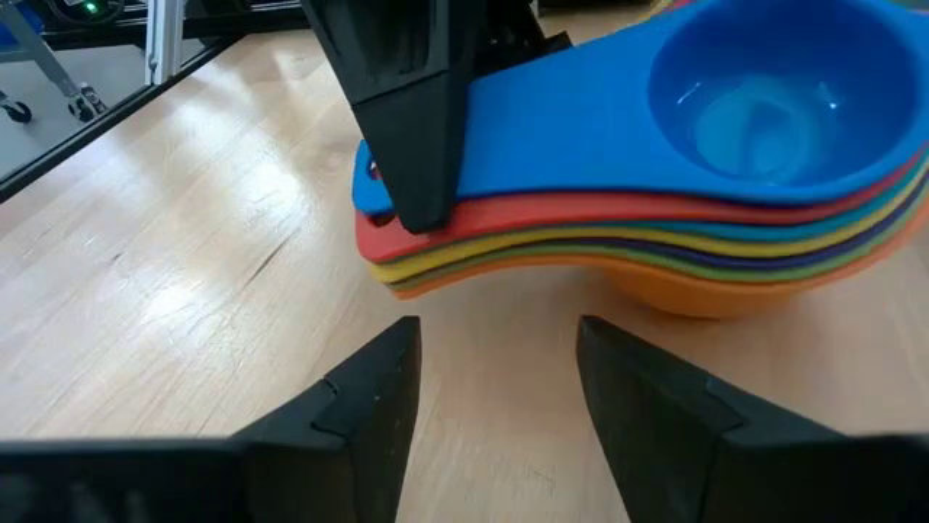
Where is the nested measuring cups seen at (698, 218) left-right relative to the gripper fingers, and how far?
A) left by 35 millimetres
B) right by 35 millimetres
B) right by 35 millimetres
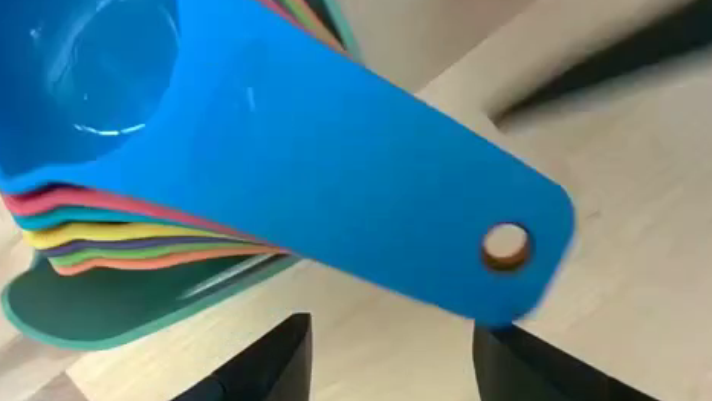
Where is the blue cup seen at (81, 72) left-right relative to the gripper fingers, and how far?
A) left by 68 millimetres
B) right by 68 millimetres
A) left by 68 millimetres
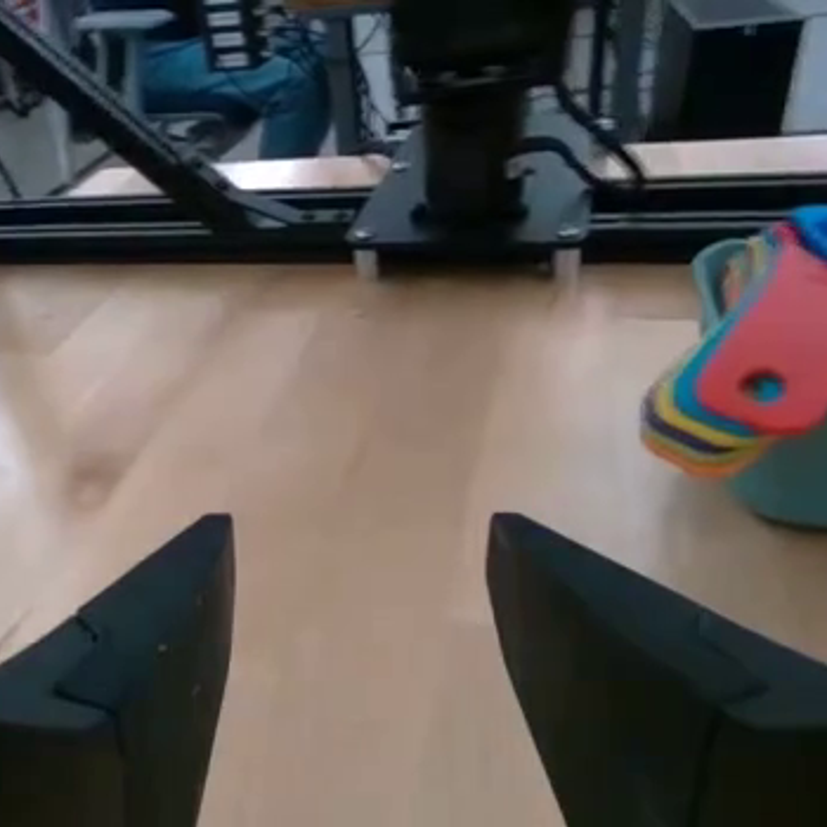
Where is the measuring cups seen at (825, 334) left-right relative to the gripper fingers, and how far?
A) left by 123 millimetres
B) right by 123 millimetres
B) right by 123 millimetres
